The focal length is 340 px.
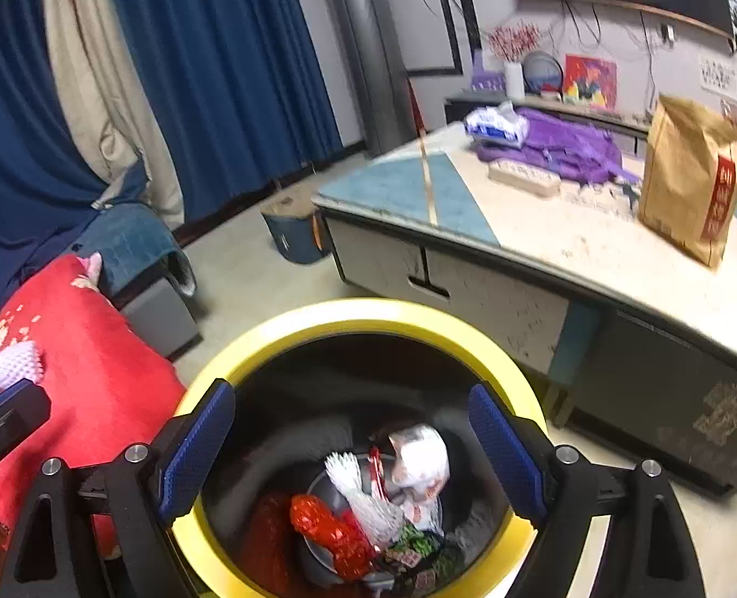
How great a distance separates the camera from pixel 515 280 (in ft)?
1.627

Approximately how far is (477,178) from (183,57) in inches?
66.61

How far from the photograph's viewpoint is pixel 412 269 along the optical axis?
678mm

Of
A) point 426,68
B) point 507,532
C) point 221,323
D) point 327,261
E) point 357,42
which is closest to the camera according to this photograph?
point 507,532

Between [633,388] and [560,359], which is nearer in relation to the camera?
[633,388]

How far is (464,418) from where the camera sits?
0.956 feet

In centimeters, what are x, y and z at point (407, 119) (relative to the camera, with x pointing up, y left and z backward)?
(122.1, -28.0, -204.1)

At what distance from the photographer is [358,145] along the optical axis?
229.5 cm

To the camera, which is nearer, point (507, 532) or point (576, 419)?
point (507, 532)

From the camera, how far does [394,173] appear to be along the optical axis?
0.776 meters

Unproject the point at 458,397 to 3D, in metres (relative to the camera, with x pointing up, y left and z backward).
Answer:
(-0.089, -0.083, -0.287)

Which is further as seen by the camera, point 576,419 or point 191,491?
point 576,419

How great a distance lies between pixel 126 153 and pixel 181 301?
0.924 meters

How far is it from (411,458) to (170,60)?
200.6 centimetres

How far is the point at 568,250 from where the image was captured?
0.440 meters

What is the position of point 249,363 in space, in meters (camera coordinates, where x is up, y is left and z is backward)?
(-0.056, 0.102, -0.270)

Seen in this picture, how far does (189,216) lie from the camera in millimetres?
1710

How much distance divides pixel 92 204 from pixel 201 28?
1.126m

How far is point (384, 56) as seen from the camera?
169.3 centimetres

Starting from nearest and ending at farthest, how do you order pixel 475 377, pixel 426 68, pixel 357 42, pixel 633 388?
pixel 475 377 < pixel 633 388 < pixel 357 42 < pixel 426 68

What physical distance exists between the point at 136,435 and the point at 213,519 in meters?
0.085

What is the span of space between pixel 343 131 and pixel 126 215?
1633mm

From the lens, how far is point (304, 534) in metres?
0.323
